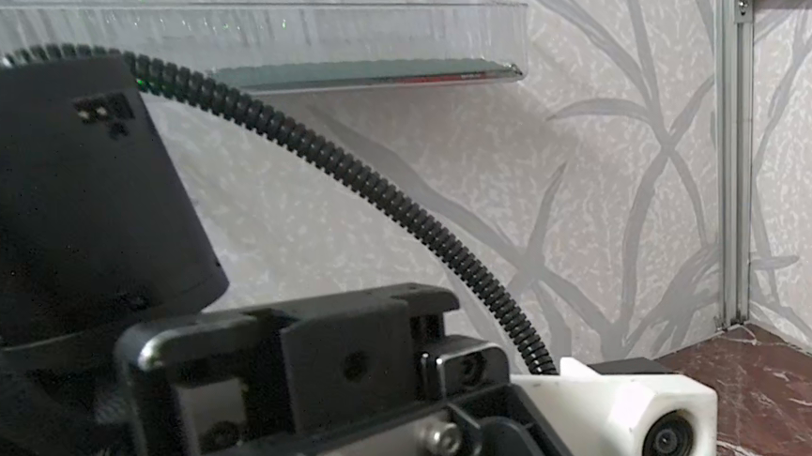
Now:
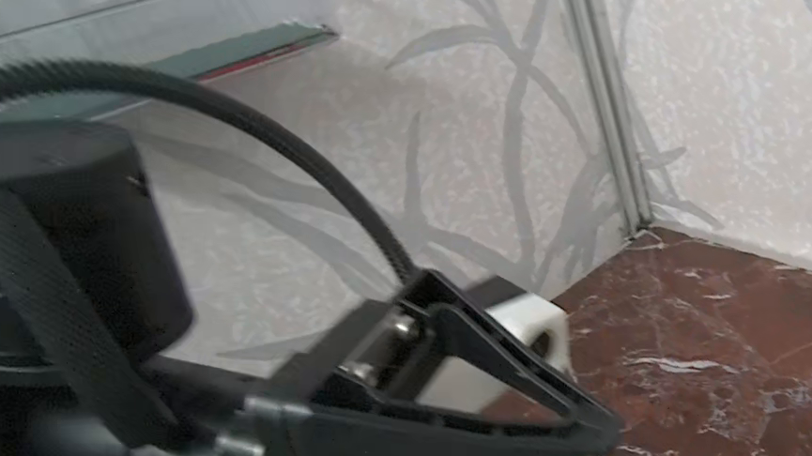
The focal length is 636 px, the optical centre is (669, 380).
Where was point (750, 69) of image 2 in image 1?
out of view
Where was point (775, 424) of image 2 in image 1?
out of view
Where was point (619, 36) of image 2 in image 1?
[759, 143]
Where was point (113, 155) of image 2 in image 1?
moved
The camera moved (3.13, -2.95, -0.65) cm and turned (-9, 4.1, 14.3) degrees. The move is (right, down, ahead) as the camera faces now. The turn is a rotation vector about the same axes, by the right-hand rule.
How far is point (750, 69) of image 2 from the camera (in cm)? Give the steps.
Match in image 1: out of view, so can't triangulate
Depth by eye ≈ 65.9 cm
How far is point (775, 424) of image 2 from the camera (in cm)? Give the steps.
Match in image 1: out of view, so can't triangulate
Depth by eye ≈ 54.1 cm
